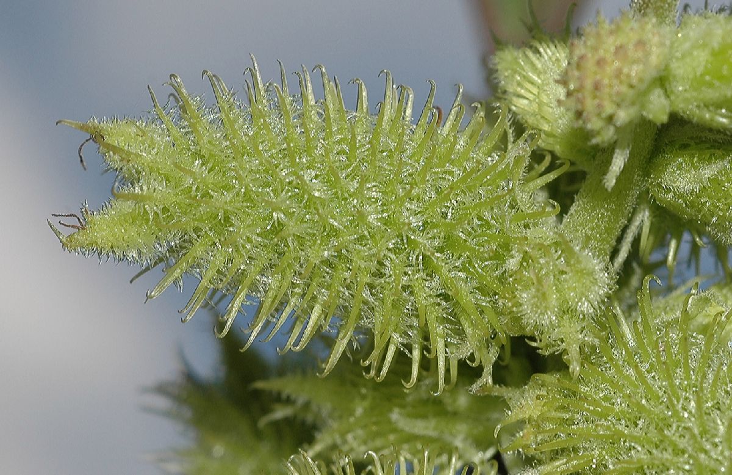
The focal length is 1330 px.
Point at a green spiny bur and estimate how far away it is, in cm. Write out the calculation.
Position in the image: (344, 220)
Opposite edges: (67, 124), (607, 282)
Size in the image = sqrt((607 - 67)**2 + (282 - 124)**2) = 563 px
Physical size ~ 2.5 cm
Distance = focal length * physical size / size in the image = 1330 * 2.5 / 563 = 5.9 cm
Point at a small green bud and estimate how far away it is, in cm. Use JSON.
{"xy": [618, 75], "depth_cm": 5.3}
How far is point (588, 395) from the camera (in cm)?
5.8
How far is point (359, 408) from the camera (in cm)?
7.3
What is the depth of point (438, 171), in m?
0.06
